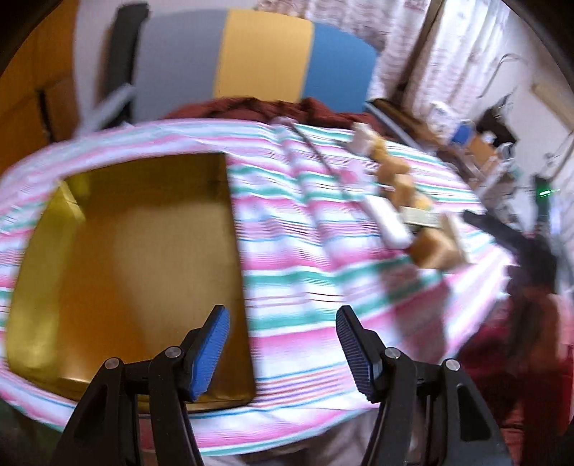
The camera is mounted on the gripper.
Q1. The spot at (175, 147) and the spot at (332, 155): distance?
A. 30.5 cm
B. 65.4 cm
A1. A

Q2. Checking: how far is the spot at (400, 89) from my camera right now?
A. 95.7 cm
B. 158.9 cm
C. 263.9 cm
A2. A

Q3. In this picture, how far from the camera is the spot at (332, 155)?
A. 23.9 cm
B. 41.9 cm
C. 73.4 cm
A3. B

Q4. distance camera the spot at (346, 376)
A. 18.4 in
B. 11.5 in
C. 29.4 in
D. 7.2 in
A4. D

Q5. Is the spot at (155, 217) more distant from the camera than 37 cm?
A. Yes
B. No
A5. B

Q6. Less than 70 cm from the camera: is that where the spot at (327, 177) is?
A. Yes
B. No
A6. A

